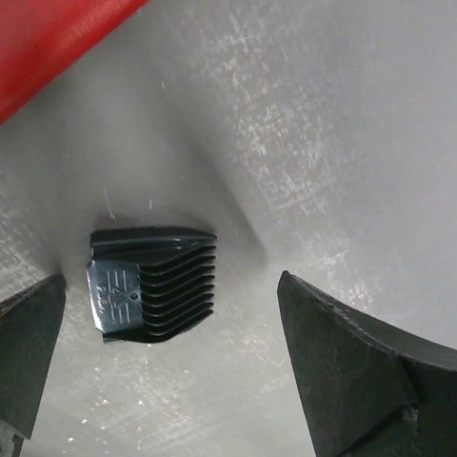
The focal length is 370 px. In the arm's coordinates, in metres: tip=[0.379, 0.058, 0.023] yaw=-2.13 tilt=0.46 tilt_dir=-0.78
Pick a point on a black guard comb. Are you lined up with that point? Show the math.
Black guard comb: pixel (152, 273)
Spot straight below the gripper: (171, 282)
Offset right in the picture ≈ -0.008 m
Offset up in the picture ≈ 0.009 m
Picture right, in the arm's axes = (cos(yaw), sin(yaw)) = (cos(-2.13), sin(-2.13)) = (-0.531, -0.848)
Picture up, in the arm's axes = (-sin(yaw), cos(yaw)) = (0.848, -0.531)
Move = offset right × picture right + offset up × picture up = -0.008 × (-0.531, -0.848) + 0.009 × (0.848, -0.531) = (0.012, 0.002) m
Target = tip + move = (0.379, 0.058) + (0.012, 0.002) = (0.391, 0.060) m
Length of the move = √(0.012² + 0.002²) = 0.012 m
Lined up (within 0.02 m)? 0.012 < 0.02, so yes
